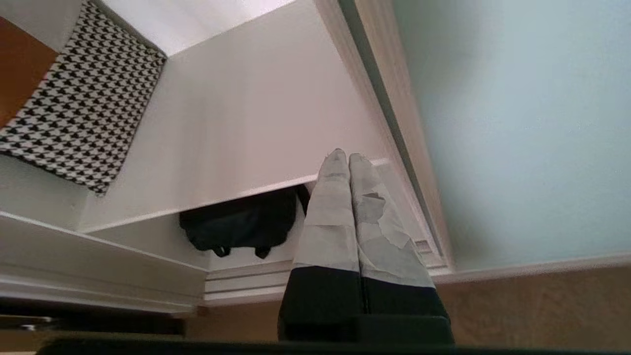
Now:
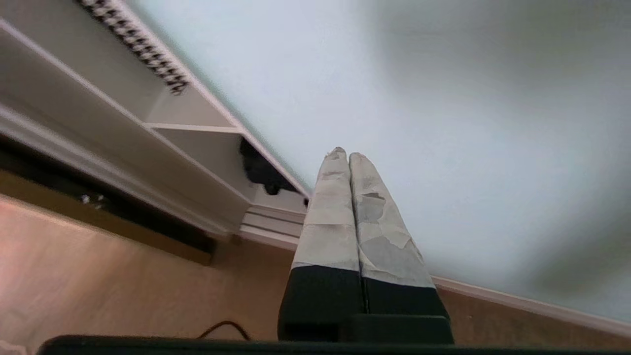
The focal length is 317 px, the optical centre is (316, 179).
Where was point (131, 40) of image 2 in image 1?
[42, 162]
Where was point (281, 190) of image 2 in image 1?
[232, 249]
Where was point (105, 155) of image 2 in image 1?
[42, 275]
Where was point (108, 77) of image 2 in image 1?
[28, 201]
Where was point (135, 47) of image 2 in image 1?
[48, 167]
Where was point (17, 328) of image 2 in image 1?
out of view
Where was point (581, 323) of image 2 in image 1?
[510, 273]
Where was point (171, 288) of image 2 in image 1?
out of view
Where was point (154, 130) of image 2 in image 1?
[88, 235]
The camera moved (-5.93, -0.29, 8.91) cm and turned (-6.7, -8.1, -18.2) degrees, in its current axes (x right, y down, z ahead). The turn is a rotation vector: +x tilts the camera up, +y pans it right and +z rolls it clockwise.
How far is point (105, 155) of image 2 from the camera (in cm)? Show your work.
Match in image 1: (42, 275)
Lens distortion: small
With the camera's turn undone = (42, 275) rotated by (6.7, 8.1, 18.2) degrees = (106, 156)
Parallax in x = 106 - 105 = 1 px, too small to triangulate
Estimated depth ≈ 66.2 cm
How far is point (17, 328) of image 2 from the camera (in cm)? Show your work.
Match in image 1: out of view, so can't triangulate
Estimated depth ≈ 131.1 cm
